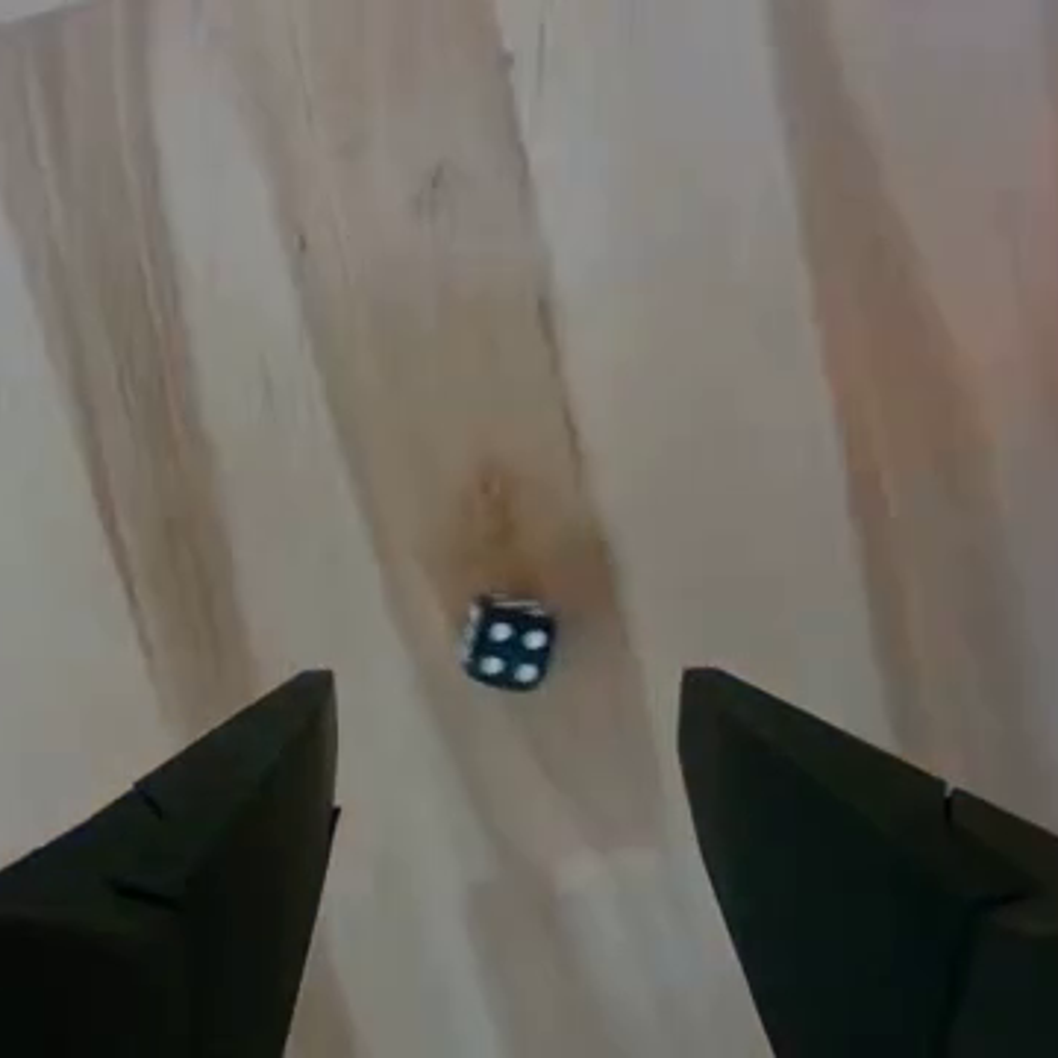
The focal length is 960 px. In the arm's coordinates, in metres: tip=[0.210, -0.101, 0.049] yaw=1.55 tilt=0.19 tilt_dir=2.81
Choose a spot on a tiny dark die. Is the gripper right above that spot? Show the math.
Tiny dark die: at (506, 645)
Spot straight below the gripper: (469, 592)
Error right in the picture ≈ 0.005 m
Error up in the picture ≈ -0.008 m
Picture right, in the arm's axes = (cos(yaw), sin(yaw)) = (cos(1.55), sin(1.55)) = (0.021, 1.000)
Picture up, in the arm's axes = (-sin(yaw), cos(yaw)) = (-1.000, 0.021)
Move = error right × picture right + error up × picture up = 0.005 × (0.021, 1.000) + (-0.008) × (-1.000, 0.021) = (0.008, 0.005) m
New position = tip + move = (0.210, -0.101) + (0.008, 0.005) = (0.218, -0.096) m
Distance to move = √(0.008² + 0.005²) = 0.009 m
Lined up (within 0.02 m)? 0.009 < 0.02, so yes
